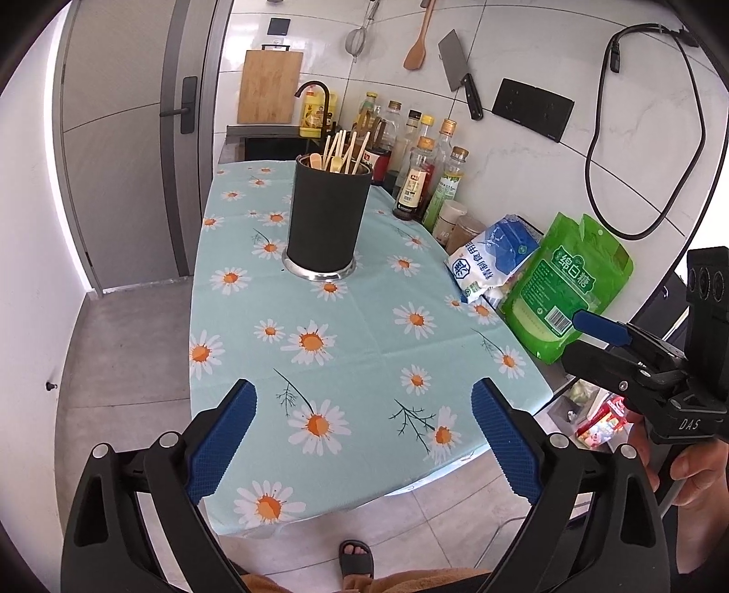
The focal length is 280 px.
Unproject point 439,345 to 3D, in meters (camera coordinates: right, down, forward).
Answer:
(0.102, 0.056, 0.379)

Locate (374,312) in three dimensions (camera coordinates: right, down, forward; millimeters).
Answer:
(11, 10, 396)

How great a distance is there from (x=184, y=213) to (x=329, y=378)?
140.4cm

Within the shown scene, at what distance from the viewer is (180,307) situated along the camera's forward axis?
1.364m

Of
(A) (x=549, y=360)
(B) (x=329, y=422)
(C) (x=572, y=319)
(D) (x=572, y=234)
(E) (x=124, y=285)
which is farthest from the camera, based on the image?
(E) (x=124, y=285)

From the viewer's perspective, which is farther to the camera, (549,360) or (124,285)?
(124,285)

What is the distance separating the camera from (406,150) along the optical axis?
0.650 metres

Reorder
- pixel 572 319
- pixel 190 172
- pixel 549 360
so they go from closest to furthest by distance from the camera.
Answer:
pixel 572 319, pixel 549 360, pixel 190 172

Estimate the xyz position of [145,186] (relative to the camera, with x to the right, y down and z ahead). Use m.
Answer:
(-1.105, -0.594, 0.989)

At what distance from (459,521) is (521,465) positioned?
1274 mm

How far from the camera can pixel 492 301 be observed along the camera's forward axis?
474 millimetres

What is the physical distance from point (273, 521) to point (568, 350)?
10.13 inches

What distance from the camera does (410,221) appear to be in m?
0.641

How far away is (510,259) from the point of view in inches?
16.97

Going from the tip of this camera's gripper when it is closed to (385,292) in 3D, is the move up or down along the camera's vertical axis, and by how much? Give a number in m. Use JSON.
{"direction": "up", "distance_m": 0.054}

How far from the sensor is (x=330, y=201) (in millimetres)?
338

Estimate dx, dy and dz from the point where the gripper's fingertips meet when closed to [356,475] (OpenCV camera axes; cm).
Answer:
(-0.9, 12.7, 10.2)

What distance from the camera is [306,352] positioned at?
12.73 inches

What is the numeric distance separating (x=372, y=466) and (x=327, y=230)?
0.961ft

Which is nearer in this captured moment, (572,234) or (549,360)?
(572,234)

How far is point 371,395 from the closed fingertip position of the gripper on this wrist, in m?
0.184

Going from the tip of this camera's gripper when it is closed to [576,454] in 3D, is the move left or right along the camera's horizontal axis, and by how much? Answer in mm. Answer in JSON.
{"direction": "right", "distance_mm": 63}

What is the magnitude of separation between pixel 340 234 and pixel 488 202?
0.343 m

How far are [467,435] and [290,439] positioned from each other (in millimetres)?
196

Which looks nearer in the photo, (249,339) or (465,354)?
(249,339)

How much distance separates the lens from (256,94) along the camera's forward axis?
0.908m

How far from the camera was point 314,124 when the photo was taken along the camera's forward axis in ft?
3.546
